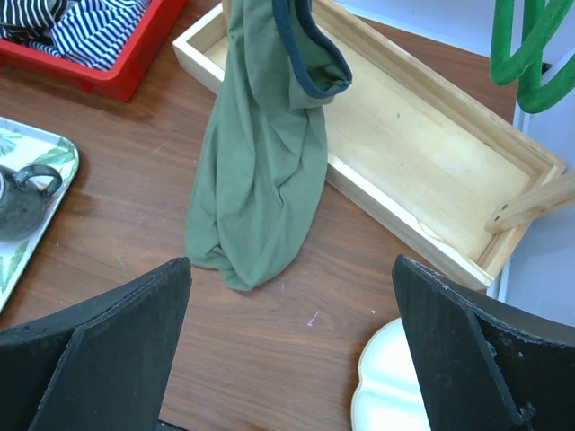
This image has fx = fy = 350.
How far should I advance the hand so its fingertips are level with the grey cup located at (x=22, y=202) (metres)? 0.209 metres
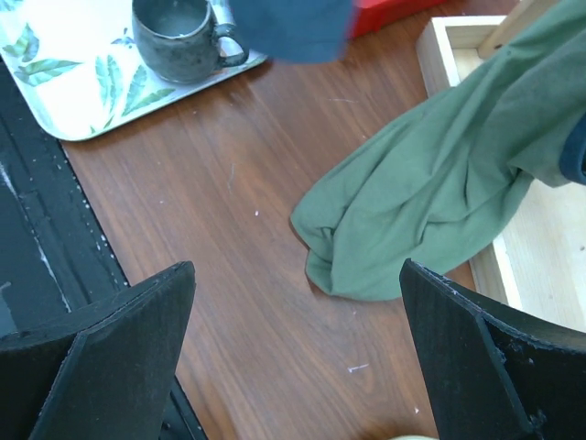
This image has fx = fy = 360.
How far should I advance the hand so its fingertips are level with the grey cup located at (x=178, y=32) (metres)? 0.333 metres
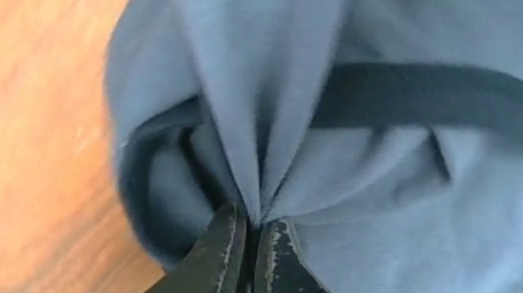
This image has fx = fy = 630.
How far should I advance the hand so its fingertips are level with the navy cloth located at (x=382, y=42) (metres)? 0.032 metres
